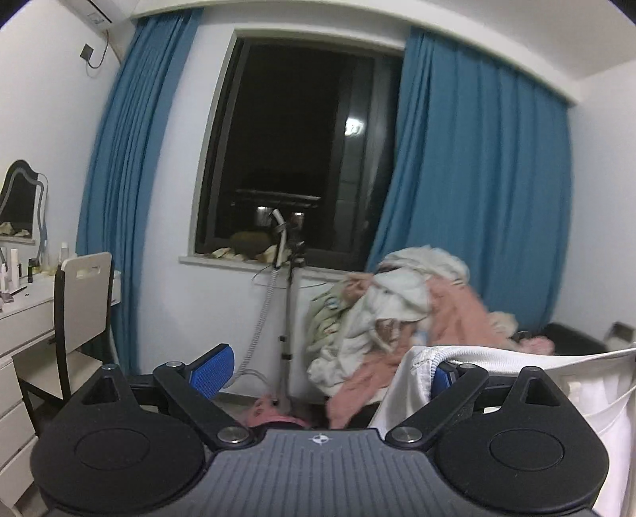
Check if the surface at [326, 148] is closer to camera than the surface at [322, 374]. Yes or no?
no

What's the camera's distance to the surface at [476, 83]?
1.3 m

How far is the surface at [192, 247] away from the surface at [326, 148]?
0.9 m

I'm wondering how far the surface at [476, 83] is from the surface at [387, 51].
0.6 m

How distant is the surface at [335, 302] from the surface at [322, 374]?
0.3 m

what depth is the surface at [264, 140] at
1.5 m

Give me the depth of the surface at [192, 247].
1.5 m

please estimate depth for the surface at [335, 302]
1.3 m

